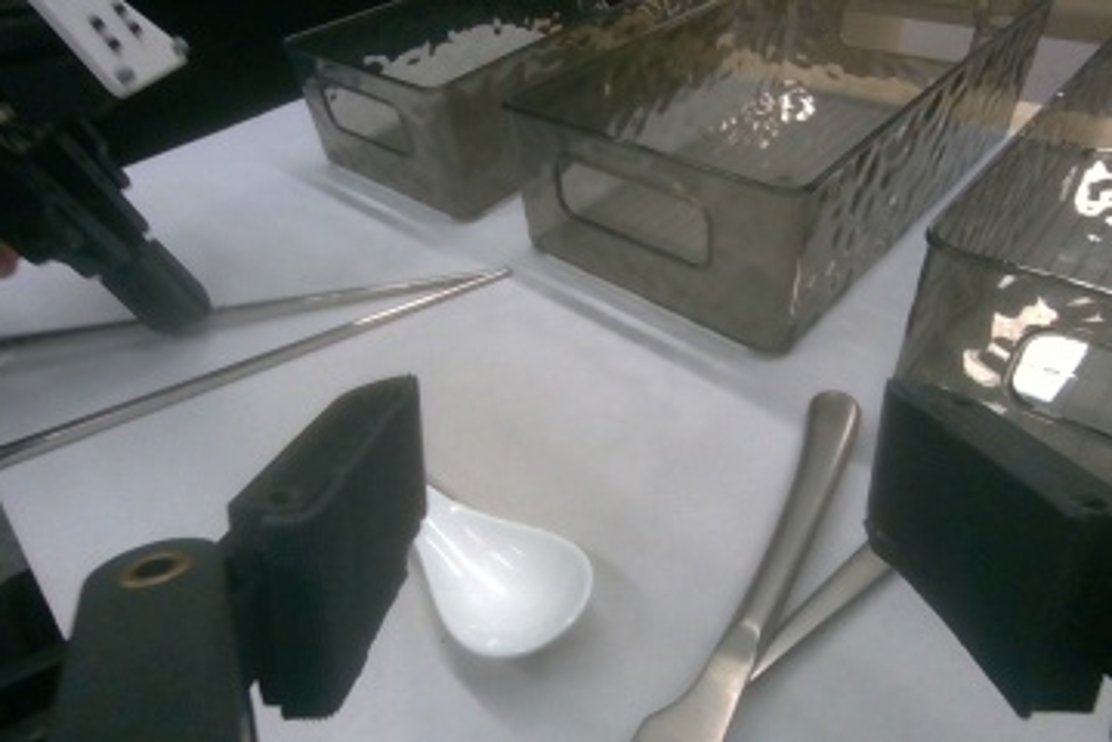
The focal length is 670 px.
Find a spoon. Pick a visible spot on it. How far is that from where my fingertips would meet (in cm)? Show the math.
Where the fingertips would meet: pixel (639, 410), depth: about 11.2 cm
Spoon: pixel (508, 573), depth: about 21.5 cm
Ahead = object depth - fingertip depth = 21.5 - 11.2 = 10.3 cm
Right of the fingertips: about -3.4 cm
Down from the fingertips: about 5.8 cm
Distance = sqrt(ahead^2 + right^2 + down^2) = sqrt(10.3^2 + (-3.4)^2 + 5.8^2) = 12.3 cm
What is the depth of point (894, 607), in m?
0.19
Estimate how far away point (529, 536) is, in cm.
22.1
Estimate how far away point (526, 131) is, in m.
0.30
